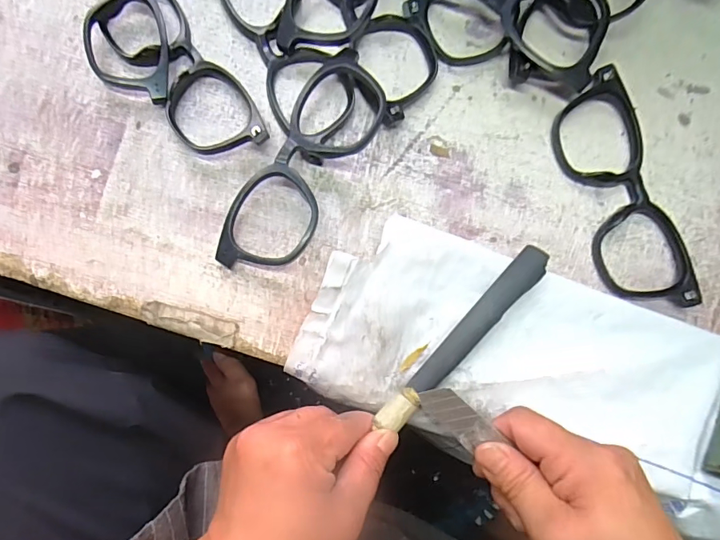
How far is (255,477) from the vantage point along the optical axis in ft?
0.677

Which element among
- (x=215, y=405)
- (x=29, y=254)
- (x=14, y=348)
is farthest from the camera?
(x=215, y=405)

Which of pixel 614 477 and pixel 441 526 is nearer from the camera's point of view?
pixel 614 477

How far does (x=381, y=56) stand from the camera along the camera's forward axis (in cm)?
30.0

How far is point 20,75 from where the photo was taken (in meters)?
0.266

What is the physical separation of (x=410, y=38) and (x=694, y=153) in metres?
0.180

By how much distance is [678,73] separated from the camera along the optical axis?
325 millimetres

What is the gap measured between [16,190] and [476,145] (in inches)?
10.75

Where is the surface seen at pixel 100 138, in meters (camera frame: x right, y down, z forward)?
(-0.156, -0.078, 0.267)

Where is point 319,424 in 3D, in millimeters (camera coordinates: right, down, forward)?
(-22, 79, 230)

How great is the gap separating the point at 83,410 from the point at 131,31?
0.226 m

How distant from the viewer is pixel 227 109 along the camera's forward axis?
11.10 inches

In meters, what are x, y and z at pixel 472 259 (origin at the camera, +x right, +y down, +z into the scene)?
(0.059, -0.004, 0.276)

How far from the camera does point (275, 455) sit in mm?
207

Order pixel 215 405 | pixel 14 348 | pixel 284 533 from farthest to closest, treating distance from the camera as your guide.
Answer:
1. pixel 215 405
2. pixel 14 348
3. pixel 284 533

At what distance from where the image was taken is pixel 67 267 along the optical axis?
0.827ft

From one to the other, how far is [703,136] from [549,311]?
0.466ft

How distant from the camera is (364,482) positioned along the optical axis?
22.7cm

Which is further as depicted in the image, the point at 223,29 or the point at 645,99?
the point at 645,99

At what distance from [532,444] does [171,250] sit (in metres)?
0.218

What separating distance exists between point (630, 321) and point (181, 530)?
28.1cm

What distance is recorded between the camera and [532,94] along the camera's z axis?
0.310m

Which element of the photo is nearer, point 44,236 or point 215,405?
point 44,236
